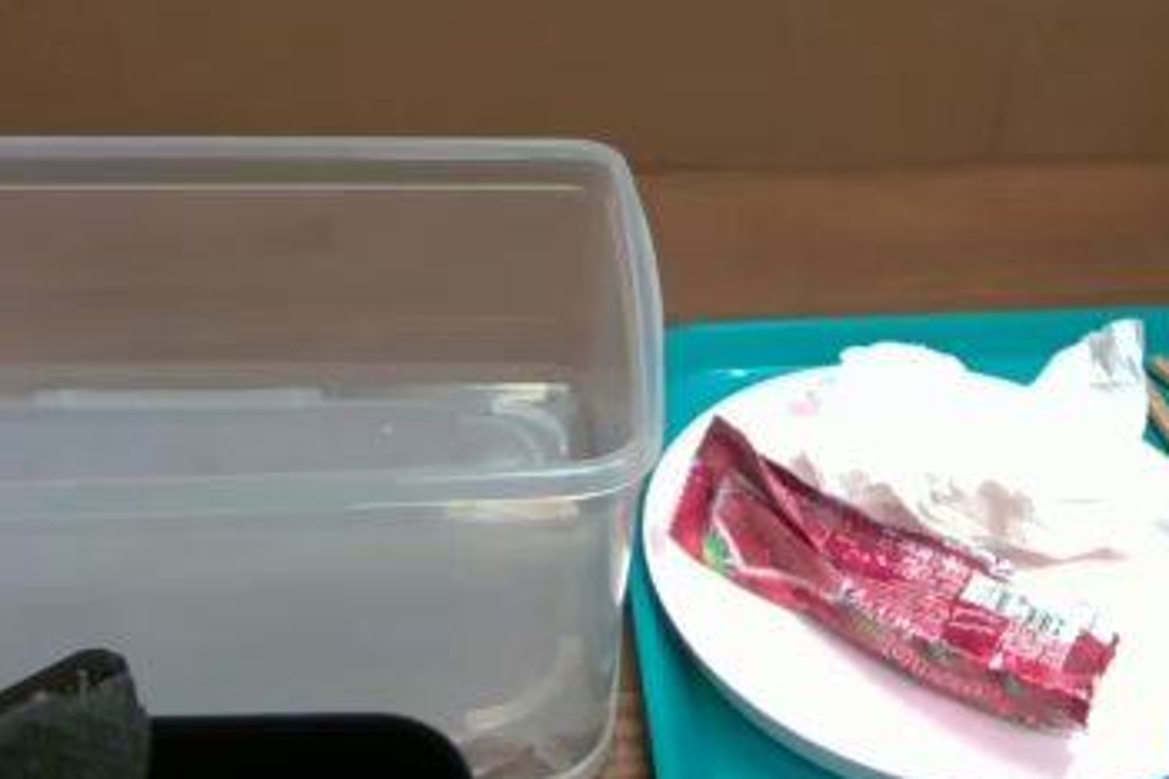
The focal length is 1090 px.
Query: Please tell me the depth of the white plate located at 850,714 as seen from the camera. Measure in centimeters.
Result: ~29.6 cm.
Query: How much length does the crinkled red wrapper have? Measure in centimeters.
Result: ~12.9 cm.
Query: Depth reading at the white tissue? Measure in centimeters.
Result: ~36.3 cm.
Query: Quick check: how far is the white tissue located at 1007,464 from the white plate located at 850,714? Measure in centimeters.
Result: ~11.1 cm.
